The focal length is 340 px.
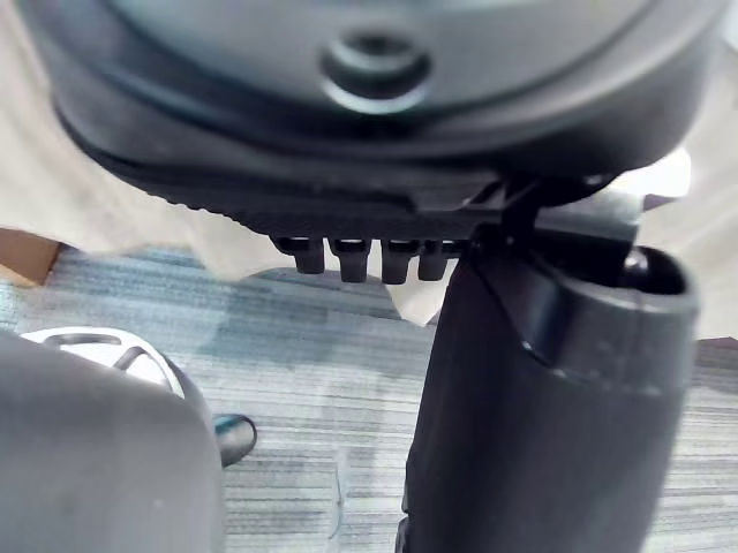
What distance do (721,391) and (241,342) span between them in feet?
3.590

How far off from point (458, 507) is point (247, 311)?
2.010 feet

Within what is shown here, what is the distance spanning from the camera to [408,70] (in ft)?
0.151

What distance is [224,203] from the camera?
65mm

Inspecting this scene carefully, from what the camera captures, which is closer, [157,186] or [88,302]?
[157,186]

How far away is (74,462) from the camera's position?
0.309ft

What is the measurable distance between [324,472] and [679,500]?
748 millimetres

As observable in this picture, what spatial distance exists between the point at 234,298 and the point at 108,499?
0.553 metres

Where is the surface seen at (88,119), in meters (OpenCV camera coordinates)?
(-0.044, -0.026, 0.051)

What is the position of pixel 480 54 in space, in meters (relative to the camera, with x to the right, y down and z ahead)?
(0.012, -0.032, 0.045)

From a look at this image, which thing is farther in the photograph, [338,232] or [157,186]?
[338,232]

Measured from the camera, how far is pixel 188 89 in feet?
0.149

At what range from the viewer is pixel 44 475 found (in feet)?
0.280

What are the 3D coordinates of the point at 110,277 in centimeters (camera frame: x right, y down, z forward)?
(-45.6, -3.2, 57.3)

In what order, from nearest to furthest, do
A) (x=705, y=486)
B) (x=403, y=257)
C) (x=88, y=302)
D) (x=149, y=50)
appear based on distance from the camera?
(x=149, y=50), (x=403, y=257), (x=88, y=302), (x=705, y=486)

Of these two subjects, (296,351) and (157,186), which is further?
(296,351)

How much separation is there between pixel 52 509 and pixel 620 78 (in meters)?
0.145

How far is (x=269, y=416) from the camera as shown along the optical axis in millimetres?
582

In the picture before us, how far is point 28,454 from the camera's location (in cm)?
8.4

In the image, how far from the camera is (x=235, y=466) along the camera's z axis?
550 millimetres

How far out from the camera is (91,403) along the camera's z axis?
0.113 m

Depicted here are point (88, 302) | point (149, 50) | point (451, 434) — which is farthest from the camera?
point (88, 302)
